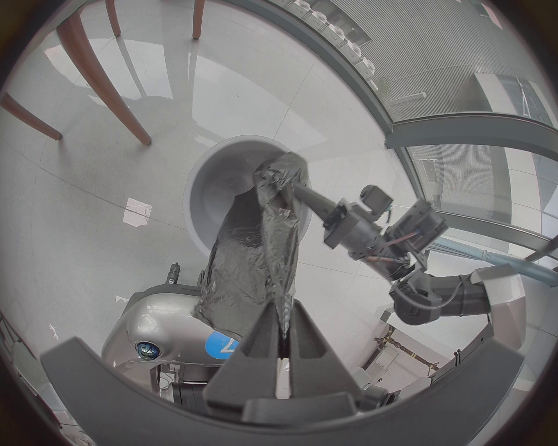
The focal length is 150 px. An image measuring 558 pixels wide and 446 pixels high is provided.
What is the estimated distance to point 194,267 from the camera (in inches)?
15.39

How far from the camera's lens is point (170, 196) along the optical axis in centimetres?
34.0

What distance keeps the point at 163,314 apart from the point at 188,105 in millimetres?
496

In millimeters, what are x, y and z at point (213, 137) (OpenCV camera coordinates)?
(-177, -233, 363)

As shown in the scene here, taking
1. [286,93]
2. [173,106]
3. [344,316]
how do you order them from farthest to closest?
1. [344,316]
2. [286,93]
3. [173,106]

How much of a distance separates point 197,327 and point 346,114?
0.886 meters

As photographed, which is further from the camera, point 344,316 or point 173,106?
point 344,316

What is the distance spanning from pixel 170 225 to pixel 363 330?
5.639 ft

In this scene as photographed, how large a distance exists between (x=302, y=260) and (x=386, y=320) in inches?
71.13

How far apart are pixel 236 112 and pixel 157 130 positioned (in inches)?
8.86

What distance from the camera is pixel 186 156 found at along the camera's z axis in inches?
13.44

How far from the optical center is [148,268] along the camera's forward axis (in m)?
0.329

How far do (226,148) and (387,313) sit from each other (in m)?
2.189

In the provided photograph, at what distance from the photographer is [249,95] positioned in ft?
1.231

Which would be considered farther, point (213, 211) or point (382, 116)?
point (382, 116)

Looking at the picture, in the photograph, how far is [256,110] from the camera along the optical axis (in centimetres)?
39.7

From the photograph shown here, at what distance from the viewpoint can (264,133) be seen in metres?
0.422

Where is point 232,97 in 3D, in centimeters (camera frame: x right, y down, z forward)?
(-13.3, -36.8, 35.7)

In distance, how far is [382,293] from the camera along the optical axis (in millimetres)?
1131

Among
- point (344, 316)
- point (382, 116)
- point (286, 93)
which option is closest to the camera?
point (286, 93)

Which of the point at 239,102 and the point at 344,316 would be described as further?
the point at 344,316

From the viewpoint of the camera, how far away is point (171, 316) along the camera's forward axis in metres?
0.205

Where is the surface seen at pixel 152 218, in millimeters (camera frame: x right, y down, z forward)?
(-325, -11, 321)
